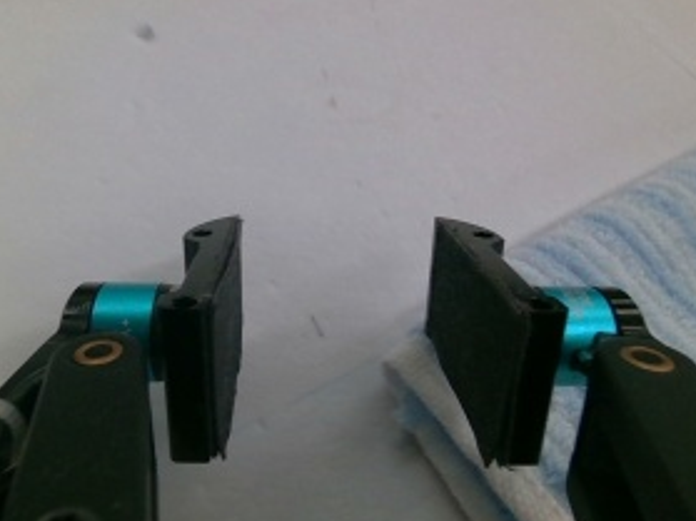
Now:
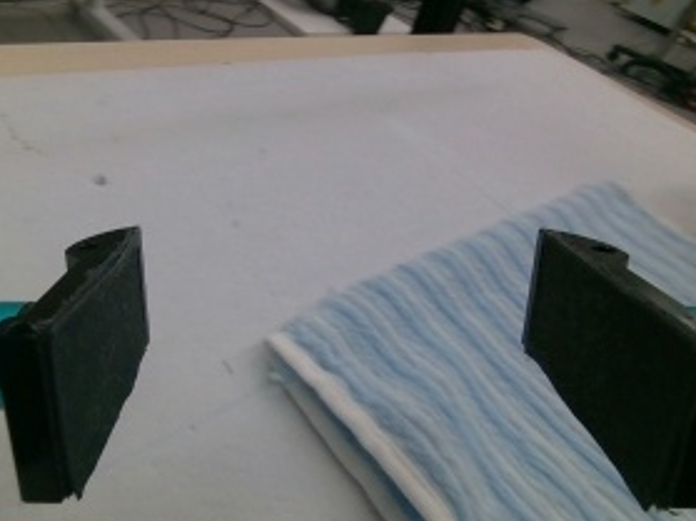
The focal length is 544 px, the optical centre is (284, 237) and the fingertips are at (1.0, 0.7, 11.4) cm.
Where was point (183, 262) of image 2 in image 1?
[258, 159]
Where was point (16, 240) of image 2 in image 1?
[25, 119]
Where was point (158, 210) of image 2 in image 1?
[224, 80]
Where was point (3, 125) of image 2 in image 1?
out of view
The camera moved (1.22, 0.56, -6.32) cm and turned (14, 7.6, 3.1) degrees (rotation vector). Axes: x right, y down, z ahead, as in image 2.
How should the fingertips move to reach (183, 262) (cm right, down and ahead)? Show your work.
Match in image 1: (258, 159)
Lens distortion: small
Corrected for the turn = (258, 159) rotated by (-14, -7.6, -3.1) degrees = (184, 296)
Shift in y = 296 - 262 = 34 px
Pixels from centre = 296 - 237 = 59 px
Depth = (focal length * move down - pixels from centre * move ahead) / shift = (544 * 0.56 - 59 * (-6.32)) / 34 = (304.64 - (-372.88)) / 34 = 677.52 / 34 = 19.9 cm
Right of the camera = (x - centre x) * depth / focal length = (183 - 284) * 19.9 / 544 = -3.7 cm
Down from the camera = (y - centre y) * depth / focal length = (262 - 237) * 19.9 / 544 = 0.9 cm
From the fingertips = (right, down, depth) - fingertips = (-3.7, 0.9, 19.9) - (1.0, 0.7, 11.4) = (-4.7, 0.2, 8.5) cm
Between the fingers? no
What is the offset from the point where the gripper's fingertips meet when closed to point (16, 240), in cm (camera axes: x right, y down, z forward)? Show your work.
Match in image 1: (25, 119)
Lens distortion: small
Corrected for the turn = (25, 119) rotated by (-14, -7.6, -3.1) degrees = (-67, 267)
Shift in x = -67 - 16 = -83 px
Pixels from centre = -67 - 284 = -351 px
Depth = (focal length * move right - pixels from centre * move ahead) / shift = (544 * 1.22 - (-351) * (-6.32)) / (-83) = (663.68 - 2218.32) / (-83) = -1554.64 / (-83) = 18.7 cm
Right of the camera = (x - centre x) * depth / focal length = (16 - 284) * 18.7 / 544 = -9.2 cm
Down from the camera = (y - centre y) * depth / focal length = (240 - 237) * 18.7 / 544 = 0.1 cm
From the fingertips = (right, down, depth) - fingertips = (-9.2, 0.1, 18.7) - (1.0, 0.7, 11.4) = (-10.2, -0.6, 7.3) cm
Between the fingers? no
